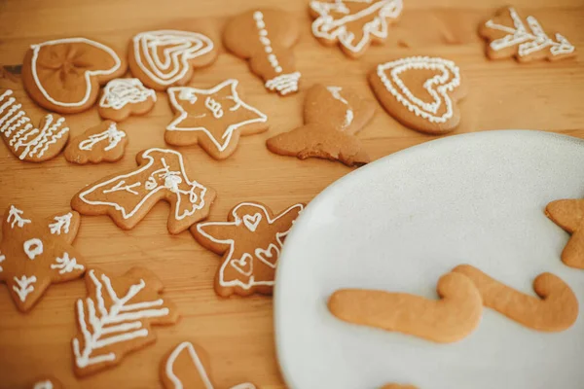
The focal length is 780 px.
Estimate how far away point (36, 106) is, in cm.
56.2
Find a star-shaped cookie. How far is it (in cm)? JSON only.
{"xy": [212, 119], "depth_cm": 55.4}
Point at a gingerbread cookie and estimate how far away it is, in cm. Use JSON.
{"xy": [416, 309], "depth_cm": 45.9}
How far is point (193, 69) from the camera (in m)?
0.588
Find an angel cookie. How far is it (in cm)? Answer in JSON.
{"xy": [148, 193], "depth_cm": 51.7}
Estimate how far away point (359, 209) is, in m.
0.494
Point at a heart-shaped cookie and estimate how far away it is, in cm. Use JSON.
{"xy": [420, 92], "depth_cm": 57.9}
